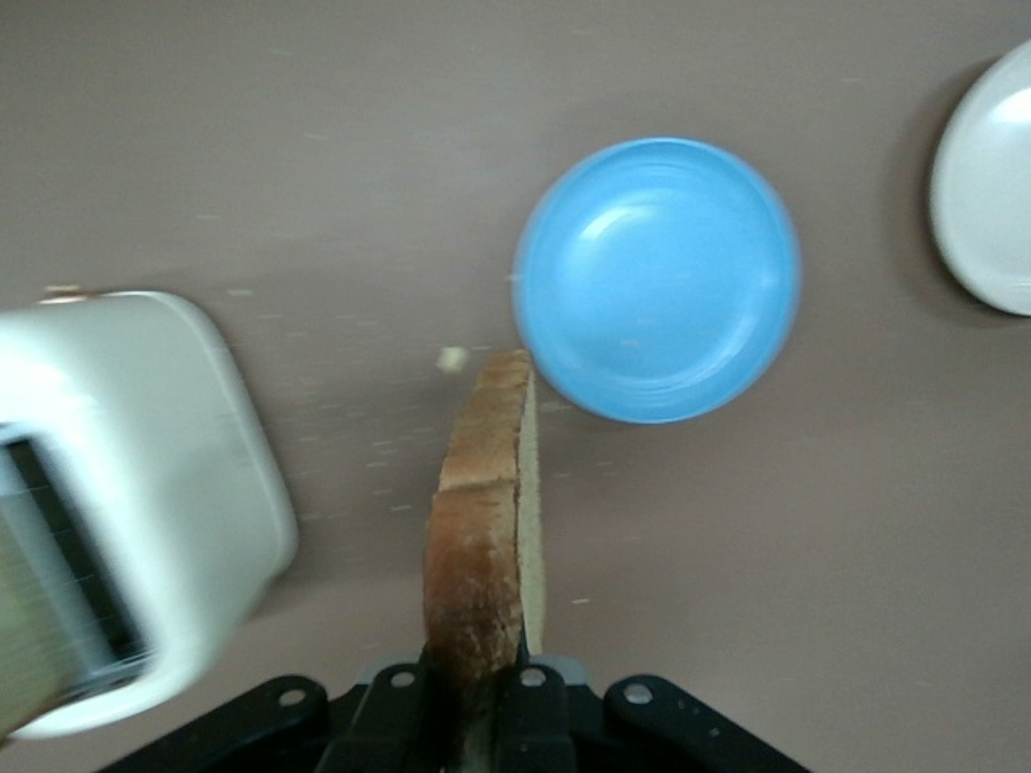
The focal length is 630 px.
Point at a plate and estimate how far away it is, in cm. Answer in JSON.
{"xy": [656, 277], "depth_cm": 45.3}
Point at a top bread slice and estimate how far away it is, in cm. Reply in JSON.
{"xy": [485, 564], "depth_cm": 11.5}
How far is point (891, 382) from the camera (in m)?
0.49
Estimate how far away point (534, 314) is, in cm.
44.3
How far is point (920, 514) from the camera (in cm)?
52.1
